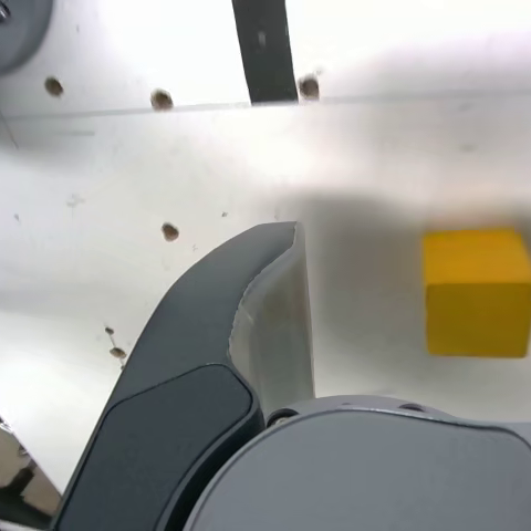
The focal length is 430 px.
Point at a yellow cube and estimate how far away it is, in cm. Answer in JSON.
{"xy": [479, 291], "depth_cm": 16.3}
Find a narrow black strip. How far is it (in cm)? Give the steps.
Location: (266, 50)
Edges: (241, 54), (290, 47)
Apparent size = √((290 − 241)² + (54 − 47)²) = 49 px
Actual size ≈ 2.0 cm
Distance = focal length × actual size ÷ apparent size = 430 × 2.0 ÷ 49 = 17.6 cm
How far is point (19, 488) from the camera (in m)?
1.536
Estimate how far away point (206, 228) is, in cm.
21.8
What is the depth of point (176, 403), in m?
0.070
